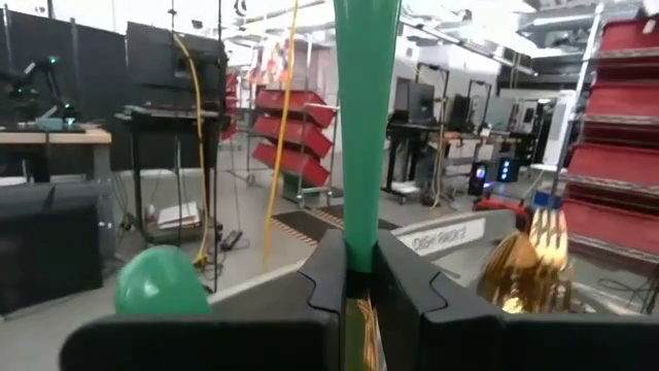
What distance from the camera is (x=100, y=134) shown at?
6.083 ft

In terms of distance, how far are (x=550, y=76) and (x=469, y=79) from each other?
43.49 inches

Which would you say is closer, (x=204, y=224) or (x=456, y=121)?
(x=204, y=224)

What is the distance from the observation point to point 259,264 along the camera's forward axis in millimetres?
2264

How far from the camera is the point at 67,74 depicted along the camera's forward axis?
3.24 metres

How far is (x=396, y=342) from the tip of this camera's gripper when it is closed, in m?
0.04

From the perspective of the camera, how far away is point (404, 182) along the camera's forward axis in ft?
14.00

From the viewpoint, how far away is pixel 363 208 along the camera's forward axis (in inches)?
3.47

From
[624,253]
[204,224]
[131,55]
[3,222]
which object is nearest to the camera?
[3,222]

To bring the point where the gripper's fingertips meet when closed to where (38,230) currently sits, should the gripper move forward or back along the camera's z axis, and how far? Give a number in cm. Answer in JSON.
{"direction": "forward", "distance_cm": 146.1}

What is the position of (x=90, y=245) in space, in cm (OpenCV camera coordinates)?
(-128.2, 30.1, 174.6)

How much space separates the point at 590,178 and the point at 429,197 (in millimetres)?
2285

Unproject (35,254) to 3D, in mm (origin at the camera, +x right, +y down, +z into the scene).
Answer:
(-1426, 312, 1584)

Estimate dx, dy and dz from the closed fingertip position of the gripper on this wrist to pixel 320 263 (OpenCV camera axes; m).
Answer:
(-0.013, -0.002, -0.032)

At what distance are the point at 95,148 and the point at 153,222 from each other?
710 mm

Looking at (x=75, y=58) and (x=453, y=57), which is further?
(x=453, y=57)

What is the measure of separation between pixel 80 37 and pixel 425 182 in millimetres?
4068

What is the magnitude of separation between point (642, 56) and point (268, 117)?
2993 mm

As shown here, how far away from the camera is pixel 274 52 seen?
346.9 cm

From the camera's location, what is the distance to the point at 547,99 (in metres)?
4.60

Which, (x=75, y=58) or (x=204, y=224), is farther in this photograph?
(x=75, y=58)

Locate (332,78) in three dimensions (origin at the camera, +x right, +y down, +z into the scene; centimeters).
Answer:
(-0.1, -115.2, 348.8)

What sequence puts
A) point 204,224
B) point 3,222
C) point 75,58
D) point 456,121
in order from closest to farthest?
point 3,222, point 204,224, point 75,58, point 456,121

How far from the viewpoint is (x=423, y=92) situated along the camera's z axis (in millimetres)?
4007

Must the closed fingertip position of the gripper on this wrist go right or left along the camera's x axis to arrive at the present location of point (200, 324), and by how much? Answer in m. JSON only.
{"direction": "left", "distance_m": 0.024}

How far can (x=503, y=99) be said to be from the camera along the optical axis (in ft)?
15.71

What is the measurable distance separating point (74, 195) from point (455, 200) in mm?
3849
